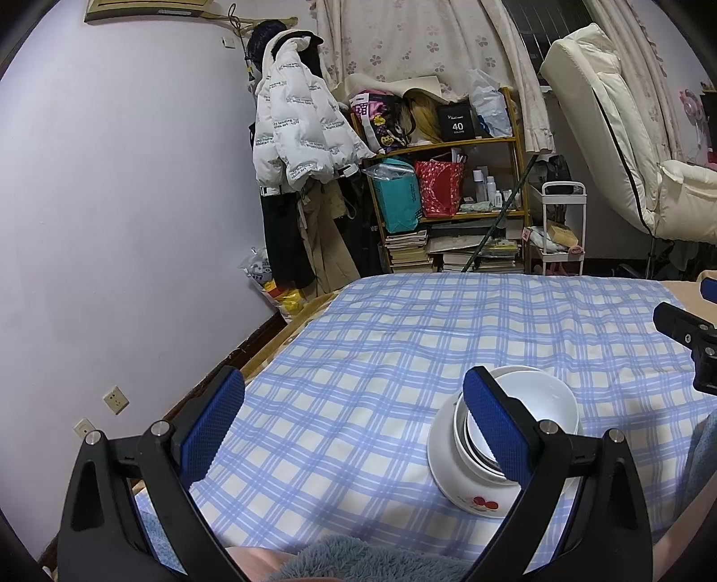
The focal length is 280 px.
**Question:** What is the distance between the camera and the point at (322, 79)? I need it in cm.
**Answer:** 100.2 centimetres

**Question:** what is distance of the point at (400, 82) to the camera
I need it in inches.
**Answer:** 41.9 inches

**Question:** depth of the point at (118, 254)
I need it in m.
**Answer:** 0.751 metres

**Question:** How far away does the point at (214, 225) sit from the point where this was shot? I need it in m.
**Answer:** 1.120 metres

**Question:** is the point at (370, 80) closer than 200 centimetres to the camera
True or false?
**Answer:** True

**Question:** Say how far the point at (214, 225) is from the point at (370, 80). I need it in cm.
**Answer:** 104.3 centimetres

